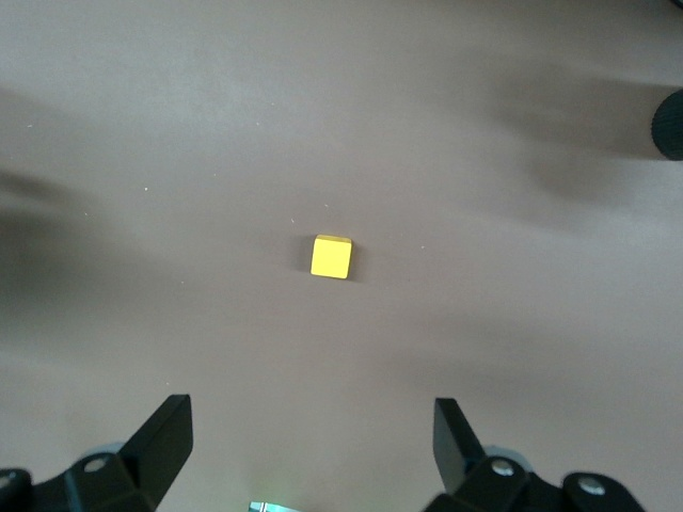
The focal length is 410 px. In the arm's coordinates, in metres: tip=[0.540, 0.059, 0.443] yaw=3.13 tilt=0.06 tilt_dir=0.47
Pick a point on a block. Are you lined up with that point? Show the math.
Block: at (332, 258)
Where the gripper would land: (349, 258)
Gap right in the picture ~ -0.024 m
Gap up in the picture ~ 0.001 m
Picture right, in the arm's axes = (cos(yaw), sin(yaw)) = (cos(3.13), sin(3.13)) = (-1.000, 0.012)
Picture up, in the arm's axes = (-sin(yaw), cos(yaw)) = (-0.012, -1.000)
Move = gap right * picture right + gap up * picture up = -0.024 * (-1.000, 0.012) + 0.001 * (-0.012, -1.000) = (0.024, -0.001) m
Target = tip + move = (0.540, 0.059) + (0.024, -0.001) = (0.564, 0.058) m
Length of the move = sqrt(0.024**2 + (-0.001)**2) = 0.024 m
Lined up (within 0.02 m)? 0.024 >= 0.02, so no
